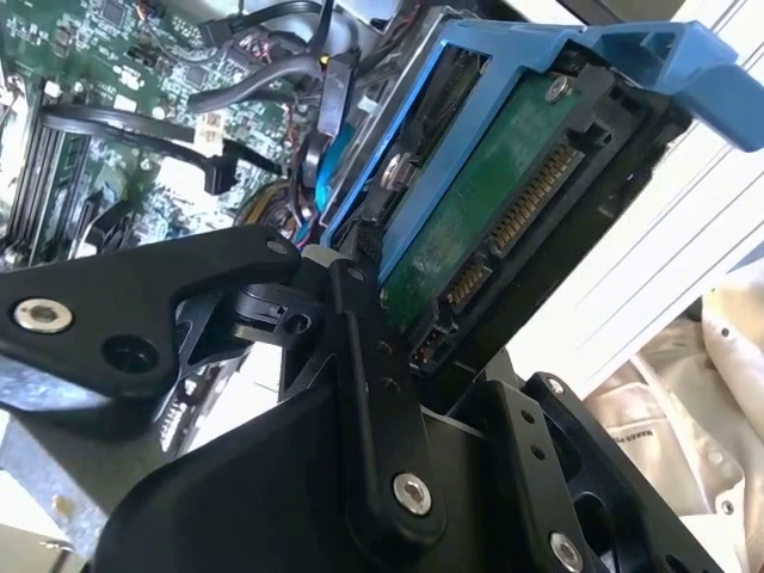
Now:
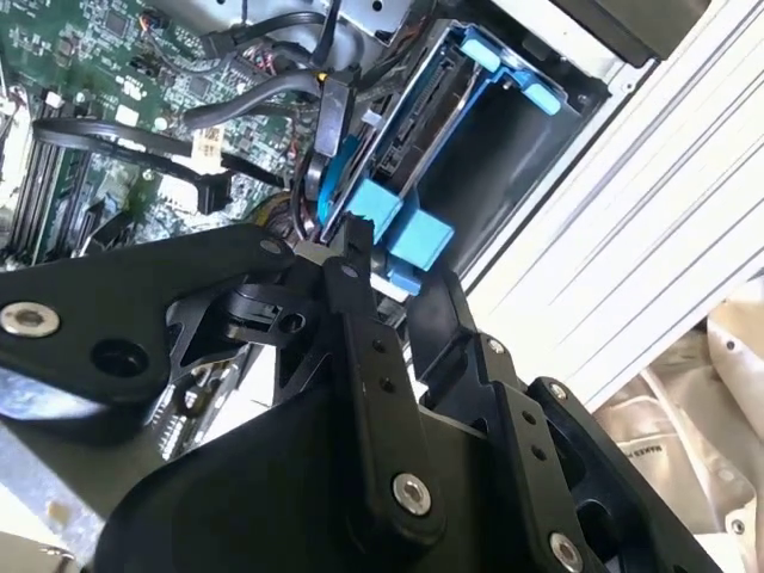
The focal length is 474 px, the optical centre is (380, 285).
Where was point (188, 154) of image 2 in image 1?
[190, 140]
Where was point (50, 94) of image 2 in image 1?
[49, 84]
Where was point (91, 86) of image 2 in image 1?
[88, 76]
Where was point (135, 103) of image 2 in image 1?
[133, 92]
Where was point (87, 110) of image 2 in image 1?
[85, 100]
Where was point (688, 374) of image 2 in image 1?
[680, 361]
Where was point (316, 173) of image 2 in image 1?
[314, 159]
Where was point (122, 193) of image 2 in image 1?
[120, 183]
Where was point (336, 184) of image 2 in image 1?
[333, 170]
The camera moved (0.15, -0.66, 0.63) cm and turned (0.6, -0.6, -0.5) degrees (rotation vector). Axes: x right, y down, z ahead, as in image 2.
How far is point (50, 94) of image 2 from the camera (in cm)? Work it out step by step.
Same point in image 1: (49, 84)
Lens distortion: small
Corrected for the turn = (49, 84) rotated by (-0.6, 0.6, 0.5) degrees = (59, 88)
Parallax in x = 59 − 50 = 9 px, too small to triangulate
Depth by eye ≈ 30.3 cm
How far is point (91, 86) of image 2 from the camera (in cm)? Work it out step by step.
Same point in image 1: (88, 76)
Lens distortion: small
Corrected for the turn = (88, 76) rotated by (-0.6, 0.6, 0.5) degrees = (98, 81)
Parallax in x = 98 − 91 = 7 px, too small to triangulate
Depth by eye ≈ 31.7 cm
